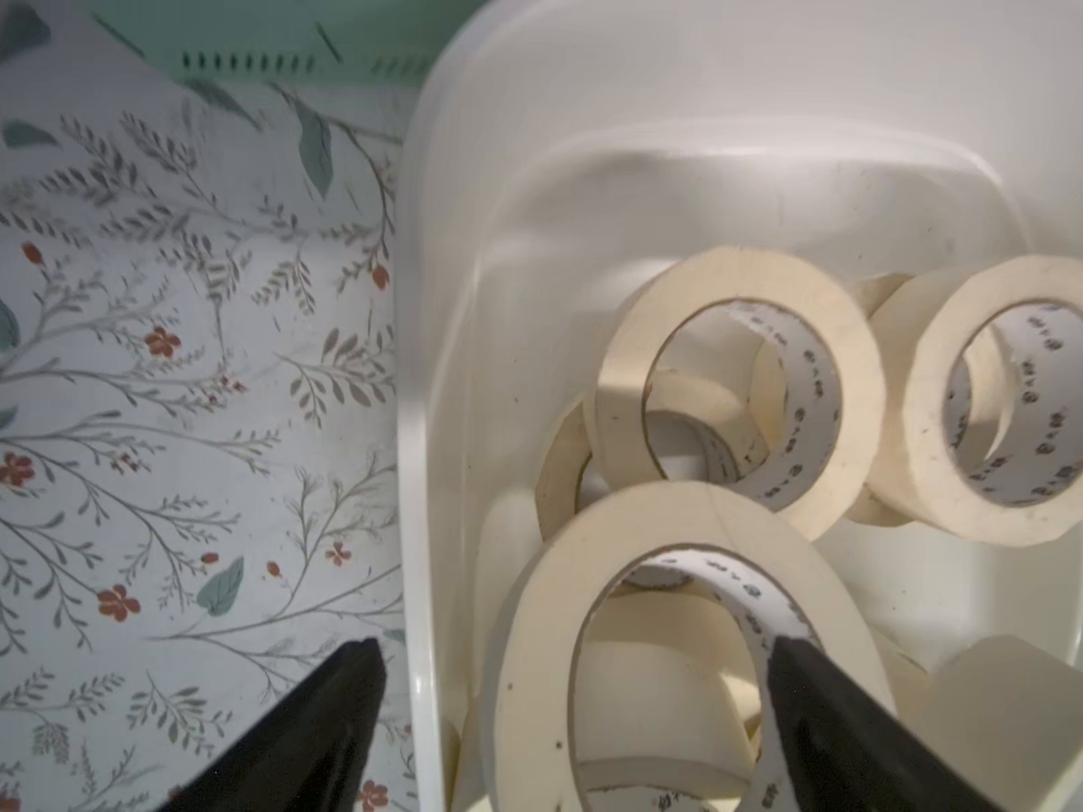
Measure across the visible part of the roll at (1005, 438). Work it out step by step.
True size ≈ 11.0 cm
Edge pixels: (1005, 544), (1007, 261)
Size in the image = √((1007 - 1005)² + (544 - 261)²) = 283 px
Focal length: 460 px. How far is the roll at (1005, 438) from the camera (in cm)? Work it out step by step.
Distance from the camera = focal length × true size / size in the image = 460 × 11.0 / 283 = 17.9 cm
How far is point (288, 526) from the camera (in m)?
0.235
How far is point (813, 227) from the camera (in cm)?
24.2
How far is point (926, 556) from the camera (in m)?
0.268
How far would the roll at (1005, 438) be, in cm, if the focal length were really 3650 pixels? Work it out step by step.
Distance from the camera = focal length × true size / size in the image = 3650 × 11.0 / 283 = 141.9 cm
